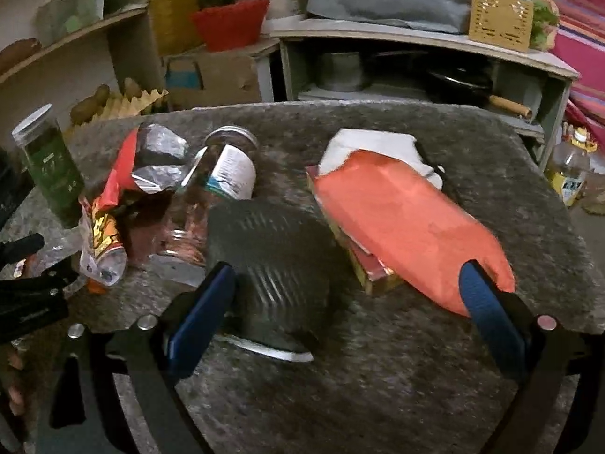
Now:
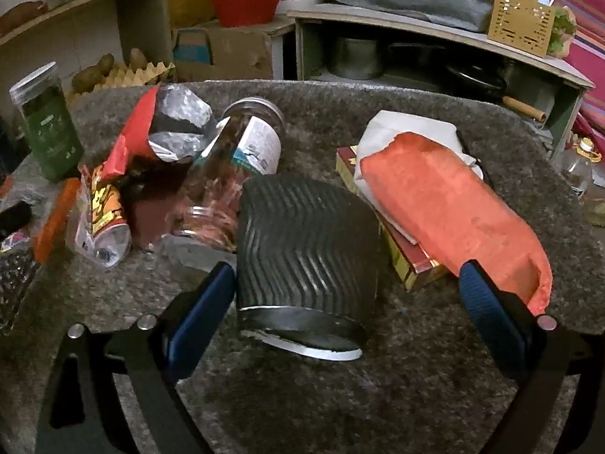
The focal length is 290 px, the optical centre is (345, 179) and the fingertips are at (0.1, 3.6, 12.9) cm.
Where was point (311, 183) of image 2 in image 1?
[267, 206]
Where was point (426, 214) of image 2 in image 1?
[380, 225]
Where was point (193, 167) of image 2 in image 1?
[175, 195]
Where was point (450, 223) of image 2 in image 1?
[404, 232]
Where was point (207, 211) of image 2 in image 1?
[186, 233]
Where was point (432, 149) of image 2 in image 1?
[386, 163]
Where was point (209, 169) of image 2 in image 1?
[189, 196]
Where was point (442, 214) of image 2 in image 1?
[396, 224]
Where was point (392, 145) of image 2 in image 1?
[347, 163]
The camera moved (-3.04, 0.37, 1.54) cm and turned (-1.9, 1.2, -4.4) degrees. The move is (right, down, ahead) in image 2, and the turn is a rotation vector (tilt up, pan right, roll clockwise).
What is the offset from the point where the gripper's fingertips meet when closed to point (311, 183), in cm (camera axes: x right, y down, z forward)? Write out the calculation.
Same point in image 1: (267, 206)
Lens distortion: small
Without the rotation = (267, 206) rotated by (1.9, -1.2, 4.4) degrees = (259, 190)
Disparity in x = 259 − 311 = -52 px
Pixels from centre = 259 − 345 = -86 px
Depth = (focal length × move right − pixels from centre × move ahead) ÷ disparity = (290 × (-3.04) − (-86) × 1.54) ÷ (-52) = (-881.6 − (-132.44)) ÷ (-52) = -749.16 ÷ (-52) = 14.4 cm
Right of the camera = (x − centre x) × depth ÷ focal length = (311 − 345) × 14.4 ÷ 290 = -1.7 cm
Down from the camera = (y − centre y) × depth ÷ focal length = (183 − 179) × 14.4 ÷ 290 = 0.2 cm
Offset = (right, down, depth) − fingertips = (-1.7, 0.2, 14.4) − (0.1, 3.6, 12.9) = (-1.8, -3.4, 1.5) cm
Between the fingers? no
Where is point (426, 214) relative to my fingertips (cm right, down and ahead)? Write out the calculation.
Same point in image 1: (380, 225)
Lens distortion: small
Without the rotation = (380, 225) rotated by (1.9, -1.2, 4.4) degrees = (370, 217)
Disparity in x = 370 − 426 = -56 px
Pixels from centre = 370 − 345 = 25 px
Depth = (focal length × move right − pixels from centre × move ahead) ÷ disparity = (290 × (-3.04) − 25 × 1.54) ÷ (-56) = (-881.6 − 38.5) ÷ (-56) = -920.1 ÷ (-56) = 16.4 cm
Right of the camera = (x − centre x) × depth ÷ focal length = (426 − 345) × 16.4 ÷ 290 = 4.6 cm
Down from the camera = (y − centre y) × depth ÷ focal length = (214 − 179) × 16.4 ÷ 290 = 2.0 cm
Offset = (right, down, depth) − fingertips = (4.6, 2.0, 16.4) − (0.1, 3.6, 12.9) = (4.5, -1.6, 3.5) cm
Between the fingers? no
